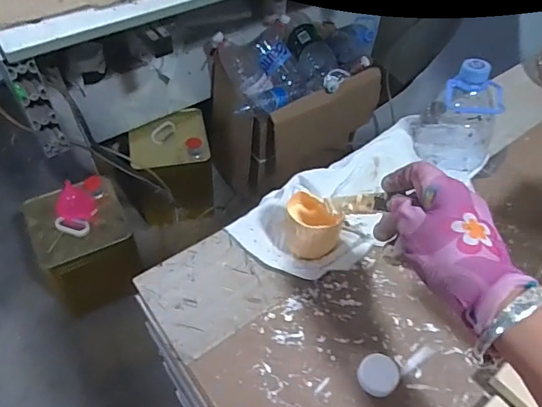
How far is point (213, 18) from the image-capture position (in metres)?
1.367

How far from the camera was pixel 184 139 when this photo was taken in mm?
1536

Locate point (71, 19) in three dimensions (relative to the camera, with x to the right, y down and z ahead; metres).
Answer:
(-0.362, -0.334, 0.843)

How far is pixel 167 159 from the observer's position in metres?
1.532

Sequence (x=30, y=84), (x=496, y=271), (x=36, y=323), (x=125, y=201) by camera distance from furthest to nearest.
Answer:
(x=125, y=201)
(x=36, y=323)
(x=30, y=84)
(x=496, y=271)

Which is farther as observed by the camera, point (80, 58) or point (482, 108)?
point (80, 58)

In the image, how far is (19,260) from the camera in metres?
1.430

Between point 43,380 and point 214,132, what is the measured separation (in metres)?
0.886

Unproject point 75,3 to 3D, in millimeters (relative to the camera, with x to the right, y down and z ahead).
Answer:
(-364, -372, 863)

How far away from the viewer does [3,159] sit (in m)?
1.788

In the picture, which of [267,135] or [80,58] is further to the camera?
[267,135]

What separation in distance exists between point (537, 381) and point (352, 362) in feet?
0.681

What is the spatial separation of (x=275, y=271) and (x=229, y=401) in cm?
14.2

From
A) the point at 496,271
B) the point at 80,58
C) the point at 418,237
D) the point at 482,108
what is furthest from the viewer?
the point at 80,58

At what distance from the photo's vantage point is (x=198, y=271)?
0.502m

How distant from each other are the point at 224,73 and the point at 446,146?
0.943 meters

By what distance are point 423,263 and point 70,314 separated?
1.283 meters

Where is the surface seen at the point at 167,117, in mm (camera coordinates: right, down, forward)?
(-340, -284, 1530)

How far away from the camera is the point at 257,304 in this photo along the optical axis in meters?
0.482

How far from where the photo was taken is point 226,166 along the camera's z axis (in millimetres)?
1547

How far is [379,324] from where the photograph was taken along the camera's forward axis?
47.2 centimetres

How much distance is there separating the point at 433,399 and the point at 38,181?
1689 millimetres

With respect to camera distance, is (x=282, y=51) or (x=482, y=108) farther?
(x=282, y=51)
